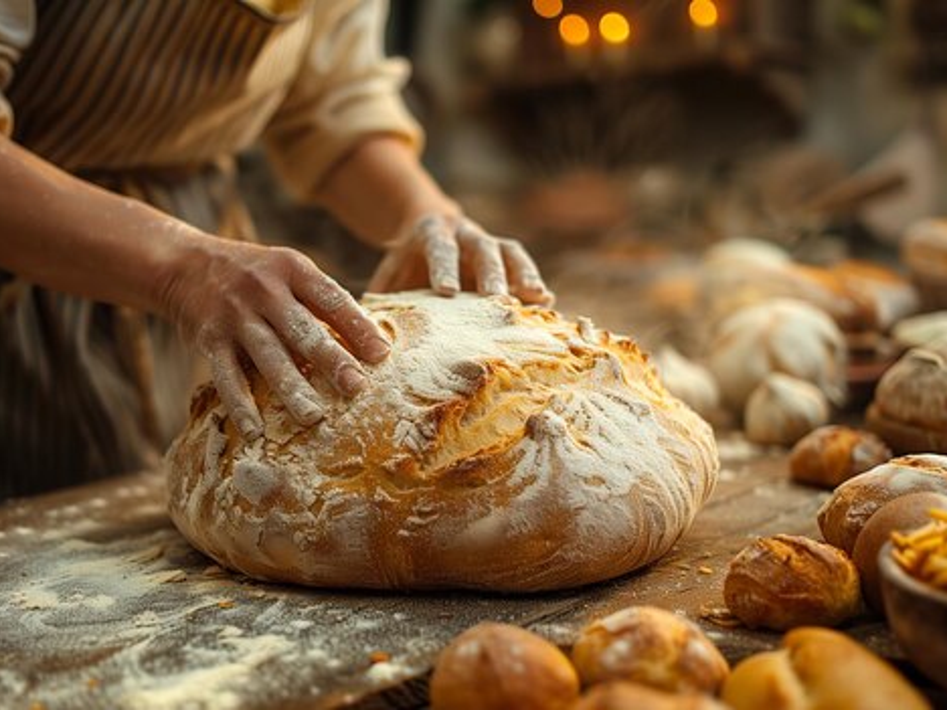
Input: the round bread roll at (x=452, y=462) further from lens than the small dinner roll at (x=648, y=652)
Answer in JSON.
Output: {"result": true}
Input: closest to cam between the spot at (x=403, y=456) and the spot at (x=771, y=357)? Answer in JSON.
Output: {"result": "spot at (x=403, y=456)"}
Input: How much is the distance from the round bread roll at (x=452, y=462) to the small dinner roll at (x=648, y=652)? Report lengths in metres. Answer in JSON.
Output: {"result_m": 0.225}
